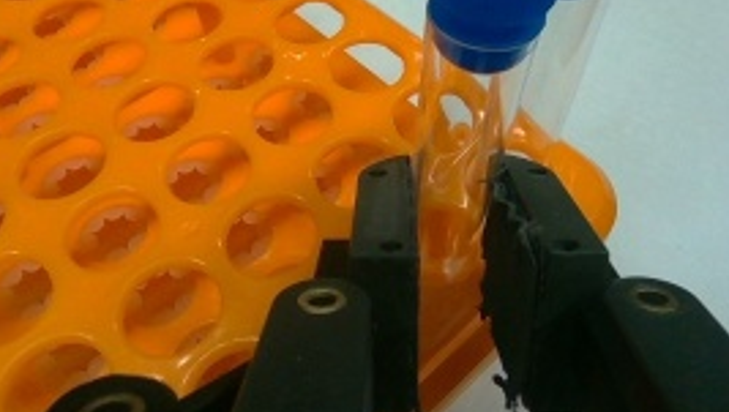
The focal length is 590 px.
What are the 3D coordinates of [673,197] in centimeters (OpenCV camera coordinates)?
(9.4, -0.3, 17.5)

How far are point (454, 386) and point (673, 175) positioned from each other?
0.413ft

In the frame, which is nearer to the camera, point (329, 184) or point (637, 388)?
point (637, 388)

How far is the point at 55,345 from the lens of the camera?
0.108m

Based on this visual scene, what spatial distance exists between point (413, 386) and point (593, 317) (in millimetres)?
26

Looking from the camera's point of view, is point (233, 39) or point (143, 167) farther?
point (233, 39)

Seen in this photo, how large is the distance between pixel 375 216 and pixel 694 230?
0.128m

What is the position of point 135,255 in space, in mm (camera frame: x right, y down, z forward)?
(-44, 9, 117)

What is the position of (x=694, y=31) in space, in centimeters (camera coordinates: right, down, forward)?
(12.5, -6.6, 21.5)

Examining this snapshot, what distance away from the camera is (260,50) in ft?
0.486

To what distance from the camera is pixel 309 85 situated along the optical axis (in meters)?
0.139

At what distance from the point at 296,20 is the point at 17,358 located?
0.099 meters

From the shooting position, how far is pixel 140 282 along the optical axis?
115 millimetres

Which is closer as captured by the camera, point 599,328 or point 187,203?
point 599,328

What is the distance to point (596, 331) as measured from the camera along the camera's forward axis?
7.2 cm

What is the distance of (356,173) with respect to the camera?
0.130 m

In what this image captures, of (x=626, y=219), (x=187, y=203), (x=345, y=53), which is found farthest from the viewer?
(x=626, y=219)

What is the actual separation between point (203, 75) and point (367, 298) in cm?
9.2

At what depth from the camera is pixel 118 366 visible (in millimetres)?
105

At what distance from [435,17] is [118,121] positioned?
0.098 m

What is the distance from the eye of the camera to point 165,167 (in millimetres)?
128

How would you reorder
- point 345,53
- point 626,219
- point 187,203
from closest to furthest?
point 187,203 < point 345,53 < point 626,219

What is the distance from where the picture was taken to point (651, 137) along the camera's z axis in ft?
0.618
